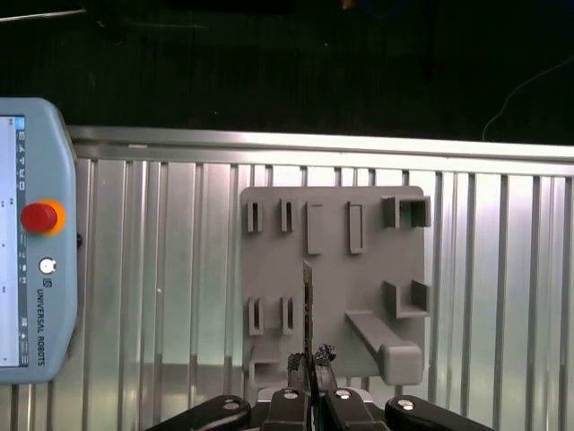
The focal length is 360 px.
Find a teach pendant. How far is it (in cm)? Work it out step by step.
Location: (28, 243)
Edge pixels: (39, 98), (39, 382)
Apparent size = 382 − 98 = 284 px
True size ≈ 29.0 cm
Distance from the camera = focal length × true size ÷ apparent size = 360 × 29.0 ÷ 284 = 36.8 cm
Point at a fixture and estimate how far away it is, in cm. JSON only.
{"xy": [332, 268], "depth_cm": 40.0}
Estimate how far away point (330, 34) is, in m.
1.19
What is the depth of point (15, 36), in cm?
114.1
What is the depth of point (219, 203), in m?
0.40
